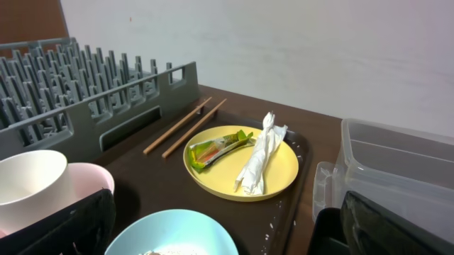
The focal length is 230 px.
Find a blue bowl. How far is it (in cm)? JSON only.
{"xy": [171, 227], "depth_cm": 23.8}
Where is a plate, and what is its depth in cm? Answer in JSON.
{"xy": [215, 180], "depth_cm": 34.3}
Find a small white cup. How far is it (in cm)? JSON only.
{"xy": [41, 195], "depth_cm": 20.1}
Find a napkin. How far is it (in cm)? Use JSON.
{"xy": [272, 135], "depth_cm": 41.1}
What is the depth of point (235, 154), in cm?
39.9
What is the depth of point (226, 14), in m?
0.59
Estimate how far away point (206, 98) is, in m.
0.62
